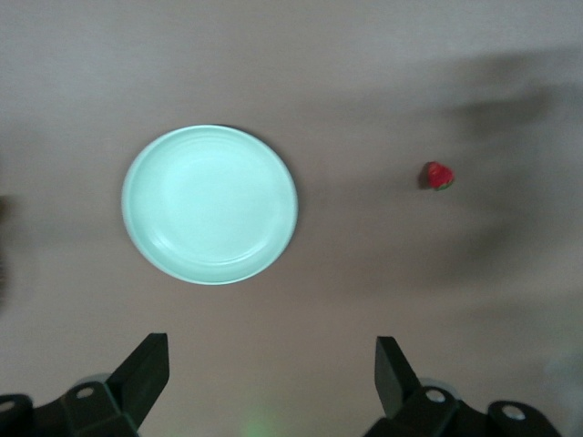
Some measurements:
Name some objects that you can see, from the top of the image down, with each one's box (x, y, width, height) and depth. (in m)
- mint green plate: [122, 126, 176, 159]; 0.437 m
- red strawberry: [427, 161, 28, 29]; 0.445 m

